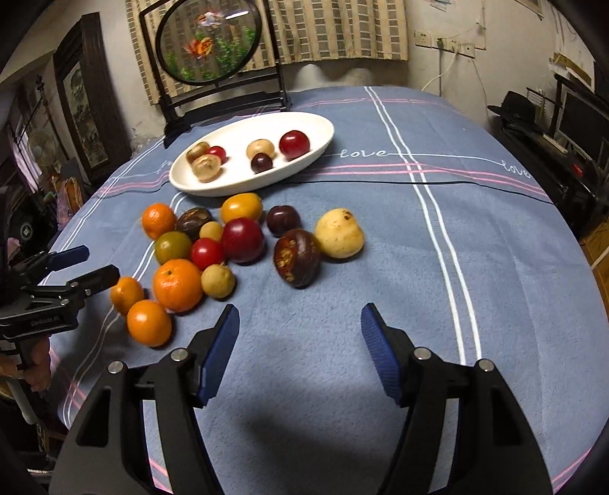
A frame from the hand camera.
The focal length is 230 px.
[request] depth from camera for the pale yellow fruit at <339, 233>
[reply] Roughly 168 mm.
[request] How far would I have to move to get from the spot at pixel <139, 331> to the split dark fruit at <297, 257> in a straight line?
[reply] Roughly 133 mm.
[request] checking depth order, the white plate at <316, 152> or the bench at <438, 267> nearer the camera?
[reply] The bench.
